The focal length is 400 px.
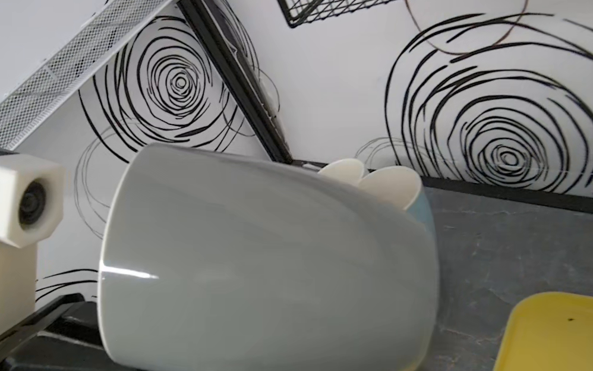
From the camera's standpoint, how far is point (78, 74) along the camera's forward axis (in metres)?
0.56

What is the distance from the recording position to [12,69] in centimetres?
54.4

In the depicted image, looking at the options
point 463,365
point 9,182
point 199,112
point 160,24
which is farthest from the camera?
point 199,112

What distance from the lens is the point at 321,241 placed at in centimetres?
12.1

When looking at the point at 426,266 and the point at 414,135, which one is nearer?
the point at 426,266

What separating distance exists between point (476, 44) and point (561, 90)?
0.305 feet

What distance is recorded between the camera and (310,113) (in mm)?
760

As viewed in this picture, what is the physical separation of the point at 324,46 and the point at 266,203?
553 millimetres

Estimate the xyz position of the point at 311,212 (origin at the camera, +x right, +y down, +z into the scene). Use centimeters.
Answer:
(0.4, 0.8, 12.5)

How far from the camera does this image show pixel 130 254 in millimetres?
109

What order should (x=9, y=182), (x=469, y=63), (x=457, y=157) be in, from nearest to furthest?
(x=9, y=182)
(x=469, y=63)
(x=457, y=157)

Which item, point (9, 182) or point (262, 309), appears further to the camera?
point (9, 182)

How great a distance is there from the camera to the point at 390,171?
1.586ft

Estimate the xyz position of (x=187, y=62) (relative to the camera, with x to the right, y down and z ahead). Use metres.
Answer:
(-0.203, -0.207, 0.729)

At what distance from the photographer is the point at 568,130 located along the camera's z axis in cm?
47.8

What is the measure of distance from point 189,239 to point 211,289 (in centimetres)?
1.5

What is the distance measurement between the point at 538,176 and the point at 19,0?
72.0cm

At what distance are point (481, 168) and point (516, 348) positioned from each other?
25.3 centimetres

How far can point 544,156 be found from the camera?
511 millimetres

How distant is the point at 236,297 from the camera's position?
113 millimetres

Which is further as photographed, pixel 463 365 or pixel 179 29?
pixel 179 29

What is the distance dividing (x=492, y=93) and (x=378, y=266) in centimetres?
44.4

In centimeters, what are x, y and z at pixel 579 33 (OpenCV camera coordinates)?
(24.5, -12.2, 41.8)
